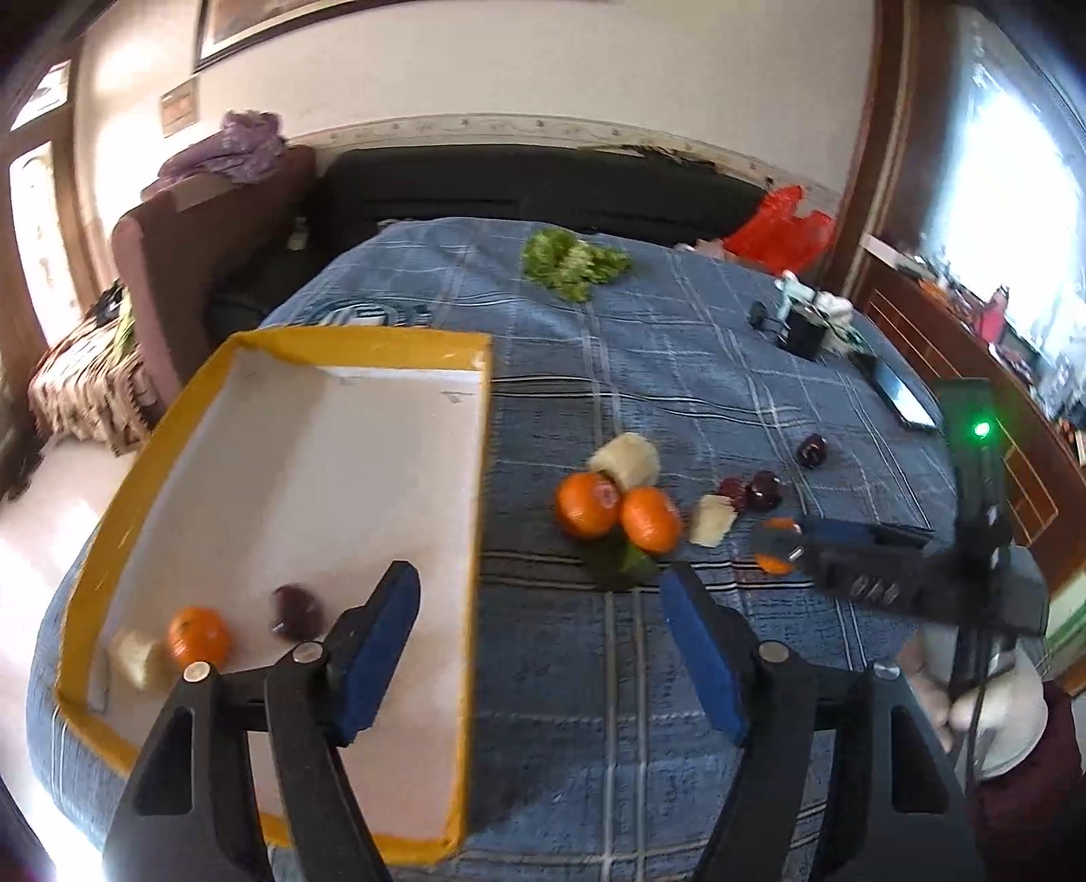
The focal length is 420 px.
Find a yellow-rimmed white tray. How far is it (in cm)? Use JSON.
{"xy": [314, 457], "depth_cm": 24.9}
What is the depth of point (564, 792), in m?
0.136
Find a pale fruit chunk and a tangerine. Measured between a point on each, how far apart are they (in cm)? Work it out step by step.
Pale fruit chunk: at (628, 457), depth ≈ 23.6 cm
Tangerine: at (586, 501), depth ≈ 21.6 cm
Offset in the image plane ≈ 3.5 cm
Depth offset = 23.6 - 21.6 = 2.0 cm
Distance = sqrt(offset in the image plane^2 + depth offset^2) = sqrt(3.5^2 + 2.0^2) = 4.0 cm
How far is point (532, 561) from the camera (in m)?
0.220
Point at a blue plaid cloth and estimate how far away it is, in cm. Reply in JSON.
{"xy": [601, 773], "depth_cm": 14.3}
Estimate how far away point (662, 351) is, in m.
0.379
